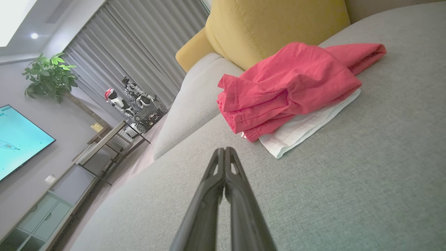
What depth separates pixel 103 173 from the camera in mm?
2598

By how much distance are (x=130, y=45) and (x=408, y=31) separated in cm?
402.6

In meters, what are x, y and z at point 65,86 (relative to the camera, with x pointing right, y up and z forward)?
(-2.683, 0.905, 2.822)

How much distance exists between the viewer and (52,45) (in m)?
3.072

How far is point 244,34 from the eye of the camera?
1.718 feet

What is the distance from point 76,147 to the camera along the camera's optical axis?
2.684 meters

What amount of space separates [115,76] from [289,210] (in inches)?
167.85

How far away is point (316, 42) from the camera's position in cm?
51.7

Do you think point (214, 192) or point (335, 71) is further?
point (335, 71)

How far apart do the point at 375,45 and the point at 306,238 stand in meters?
0.251

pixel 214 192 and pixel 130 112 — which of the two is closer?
pixel 214 192

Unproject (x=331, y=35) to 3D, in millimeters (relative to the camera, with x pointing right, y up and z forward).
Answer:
(327, 317, 513)

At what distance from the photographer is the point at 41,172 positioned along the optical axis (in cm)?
207.5

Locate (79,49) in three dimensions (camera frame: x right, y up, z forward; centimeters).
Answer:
(-278.3, 174.8, 321.2)

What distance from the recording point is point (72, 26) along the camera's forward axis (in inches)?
117.18

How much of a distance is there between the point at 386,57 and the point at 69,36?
4560 mm

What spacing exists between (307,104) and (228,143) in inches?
5.70

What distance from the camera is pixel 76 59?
3291 millimetres

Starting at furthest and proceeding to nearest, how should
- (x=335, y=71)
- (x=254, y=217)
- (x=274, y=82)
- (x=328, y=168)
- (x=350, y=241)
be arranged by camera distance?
(x=274, y=82) > (x=335, y=71) > (x=328, y=168) > (x=350, y=241) > (x=254, y=217)

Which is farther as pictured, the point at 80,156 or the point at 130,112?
the point at 130,112

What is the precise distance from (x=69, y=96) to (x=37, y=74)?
1.790 feet

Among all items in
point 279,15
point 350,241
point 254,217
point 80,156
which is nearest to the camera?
point 254,217

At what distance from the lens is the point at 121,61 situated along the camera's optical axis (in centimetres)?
338.6
